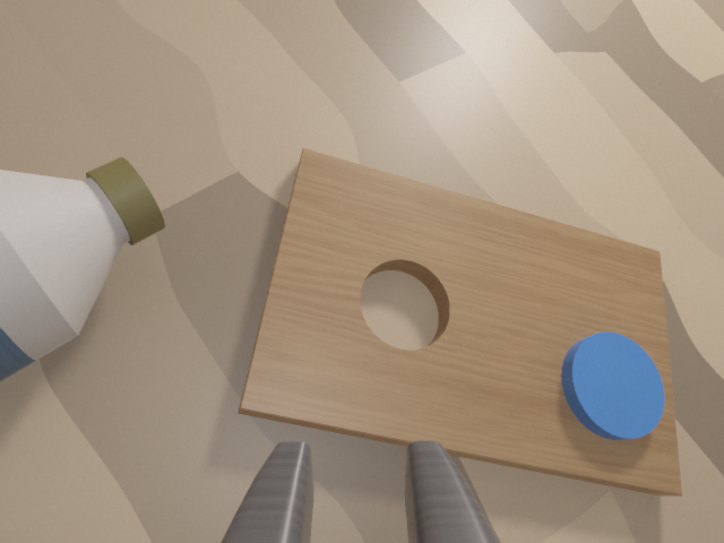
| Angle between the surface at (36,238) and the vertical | 49° |
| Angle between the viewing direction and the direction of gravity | 27° |
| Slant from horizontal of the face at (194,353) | 0° |
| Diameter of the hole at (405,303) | 1.7 inches |
